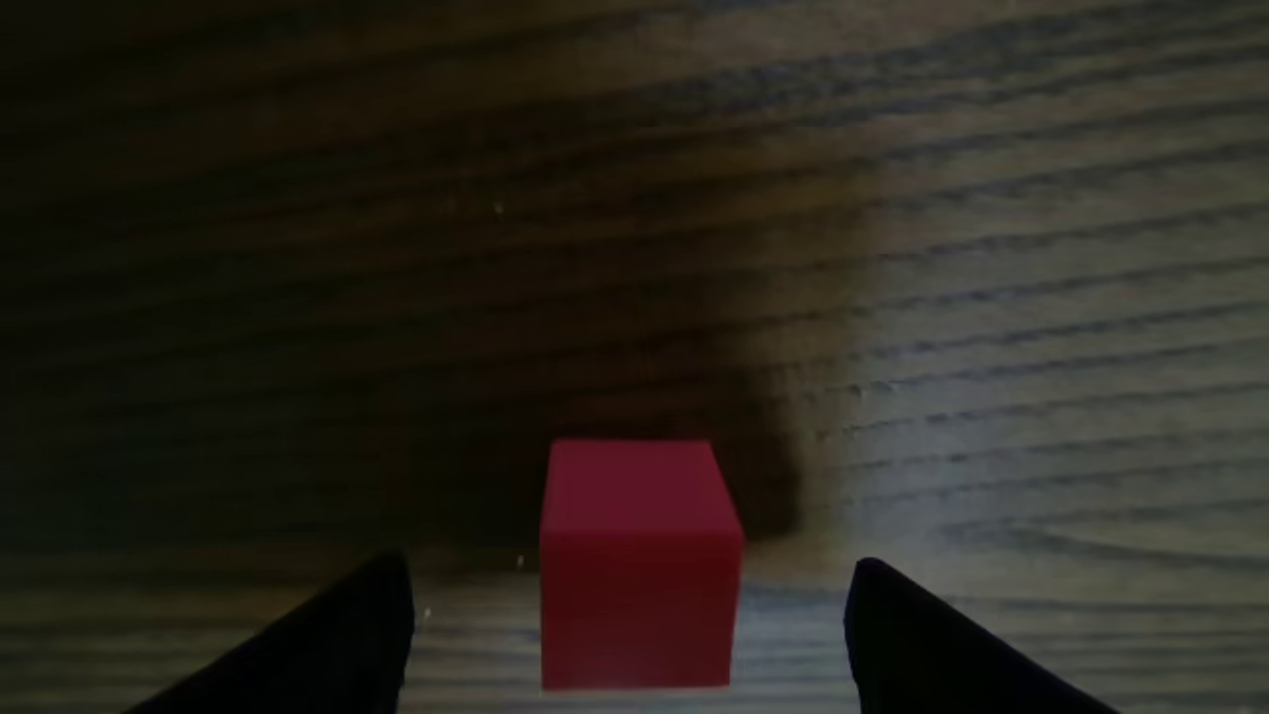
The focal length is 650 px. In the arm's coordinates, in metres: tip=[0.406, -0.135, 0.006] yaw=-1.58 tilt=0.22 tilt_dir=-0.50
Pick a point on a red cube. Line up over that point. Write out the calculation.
Red cube: pixel (639, 566)
Going straight down, the gripper lands at: (621, 596)
Error right in the picture: about 0.002 m
Error up in the picture: about 0.016 m
Picture right, in the arm's axes = (cos(yaw), sin(yaw)) = (cos(-1.58), sin(-1.58)) = (-0.009, -1.000)
Picture up, in the arm's axes = (-sin(yaw), cos(yaw)) = (1.000, -0.009)
Move = error right * picture right + error up * picture up = 0.002 * (-0.009, -1.000) + 0.016 * (1.000, -0.009) = (0.016, -0.002) m
Goal = tip + move = (0.406, -0.135) + (0.016, -0.002) = (0.422, -0.137) m
Distance to move = sqrt(0.016^2 + (-0.002)^2) = 0.016 m
Lined up before the move (within 0.02 m)? 0.016 < 0.02, so yes
